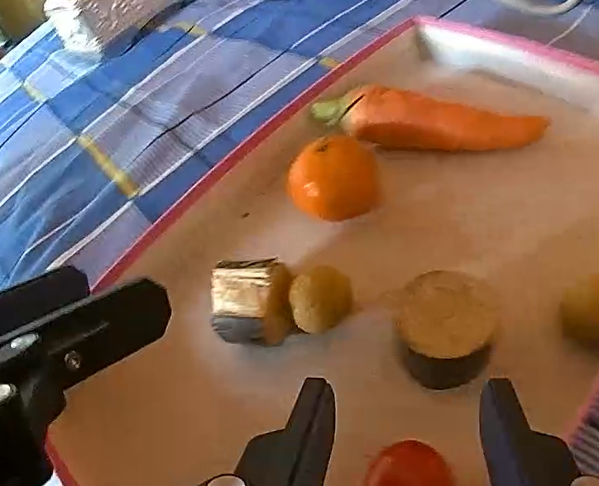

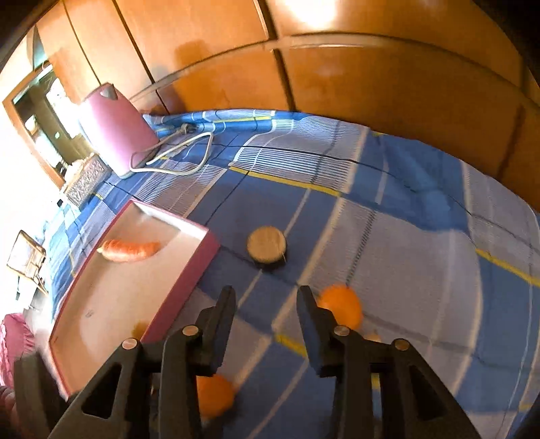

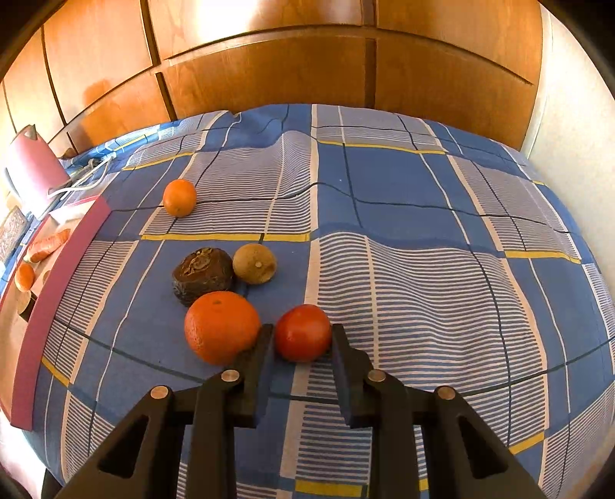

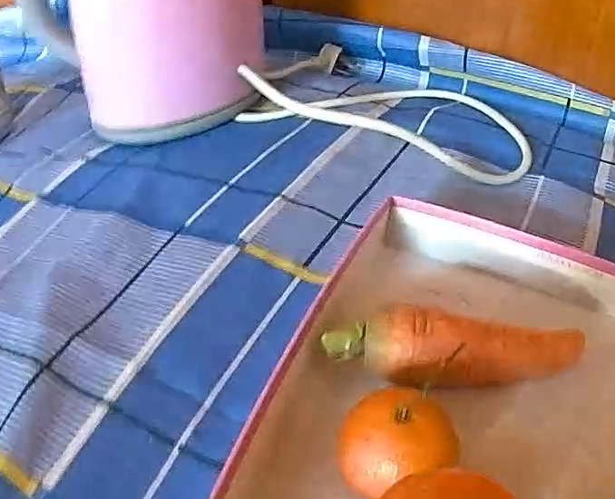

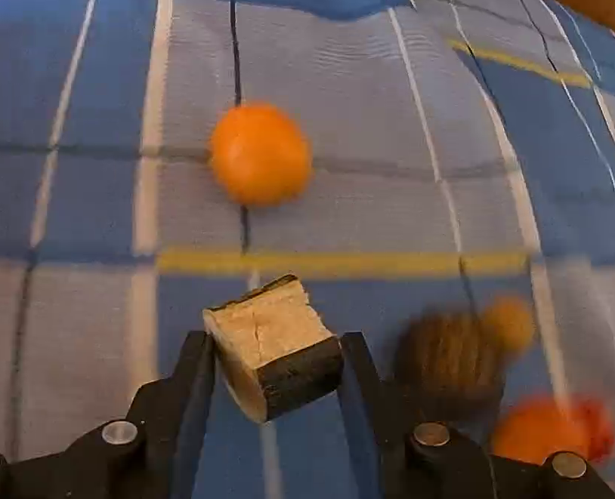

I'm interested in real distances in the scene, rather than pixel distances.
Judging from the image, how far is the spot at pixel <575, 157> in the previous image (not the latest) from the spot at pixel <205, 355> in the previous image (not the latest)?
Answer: 0.292 metres
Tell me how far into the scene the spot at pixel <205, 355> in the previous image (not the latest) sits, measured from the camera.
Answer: 0.233 metres
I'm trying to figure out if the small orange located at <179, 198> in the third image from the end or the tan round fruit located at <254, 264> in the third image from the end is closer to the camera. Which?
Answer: the tan round fruit
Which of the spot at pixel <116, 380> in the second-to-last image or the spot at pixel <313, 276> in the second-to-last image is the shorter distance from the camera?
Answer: the spot at pixel <116, 380> in the second-to-last image
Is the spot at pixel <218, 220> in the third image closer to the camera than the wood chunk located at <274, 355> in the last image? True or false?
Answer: false
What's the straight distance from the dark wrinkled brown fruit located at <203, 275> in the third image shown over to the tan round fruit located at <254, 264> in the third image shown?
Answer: 0.032 metres
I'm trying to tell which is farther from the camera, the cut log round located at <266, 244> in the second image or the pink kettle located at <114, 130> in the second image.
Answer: the pink kettle
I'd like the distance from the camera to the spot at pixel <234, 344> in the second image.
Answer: 0.157 metres
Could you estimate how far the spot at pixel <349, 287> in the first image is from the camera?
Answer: 0.192 metres
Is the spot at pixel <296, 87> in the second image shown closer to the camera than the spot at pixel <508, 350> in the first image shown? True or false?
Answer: false
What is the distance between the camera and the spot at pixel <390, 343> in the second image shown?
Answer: 0.125 metres
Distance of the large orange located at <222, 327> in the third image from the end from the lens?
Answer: 0.099 metres
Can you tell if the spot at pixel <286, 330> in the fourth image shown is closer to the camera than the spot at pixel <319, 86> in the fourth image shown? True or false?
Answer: true
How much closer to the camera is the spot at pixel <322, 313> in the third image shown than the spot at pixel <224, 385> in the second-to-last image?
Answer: 0.108 metres
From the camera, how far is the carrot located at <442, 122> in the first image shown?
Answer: 0.228 metres
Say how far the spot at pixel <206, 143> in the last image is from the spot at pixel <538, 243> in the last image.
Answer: 0.157 metres
